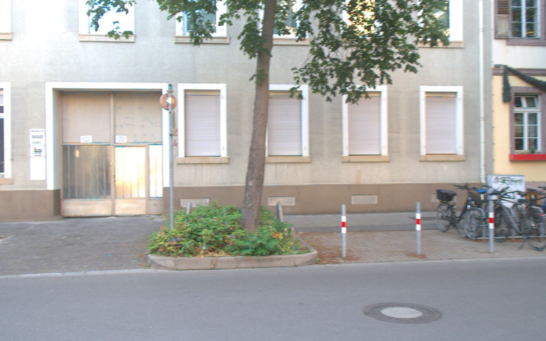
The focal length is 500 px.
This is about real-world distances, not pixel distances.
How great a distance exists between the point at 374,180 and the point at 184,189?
5894 millimetres

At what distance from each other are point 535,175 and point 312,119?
24.9 ft

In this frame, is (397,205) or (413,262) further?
(397,205)

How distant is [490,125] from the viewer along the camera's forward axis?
52.9 feet

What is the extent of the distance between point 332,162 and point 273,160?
1840 millimetres

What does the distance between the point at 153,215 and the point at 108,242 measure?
451 cm

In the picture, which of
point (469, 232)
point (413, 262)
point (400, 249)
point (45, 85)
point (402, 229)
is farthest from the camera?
point (45, 85)

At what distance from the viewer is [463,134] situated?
16.0 meters

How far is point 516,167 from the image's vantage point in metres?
16.3

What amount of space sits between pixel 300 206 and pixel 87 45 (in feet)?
25.5

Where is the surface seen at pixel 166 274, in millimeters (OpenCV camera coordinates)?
(-1675, 1564, 7846)

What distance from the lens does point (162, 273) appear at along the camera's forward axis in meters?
7.98

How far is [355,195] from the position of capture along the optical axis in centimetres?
1556

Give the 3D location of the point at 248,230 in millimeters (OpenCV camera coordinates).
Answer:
(-441, 1039, 9028)

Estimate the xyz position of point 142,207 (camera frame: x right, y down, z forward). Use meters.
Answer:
(-3.99, 1.07, 15.30)

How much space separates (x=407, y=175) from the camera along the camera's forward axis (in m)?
15.8

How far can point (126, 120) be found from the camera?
15335 millimetres

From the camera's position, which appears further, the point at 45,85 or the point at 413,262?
the point at 45,85

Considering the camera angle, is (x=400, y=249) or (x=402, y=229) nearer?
(x=400, y=249)

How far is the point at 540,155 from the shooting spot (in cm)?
1610

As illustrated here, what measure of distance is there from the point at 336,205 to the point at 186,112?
530 centimetres

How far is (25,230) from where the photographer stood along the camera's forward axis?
12854 mm

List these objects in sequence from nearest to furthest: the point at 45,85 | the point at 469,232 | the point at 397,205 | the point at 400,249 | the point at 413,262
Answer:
1. the point at 413,262
2. the point at 400,249
3. the point at 469,232
4. the point at 45,85
5. the point at 397,205
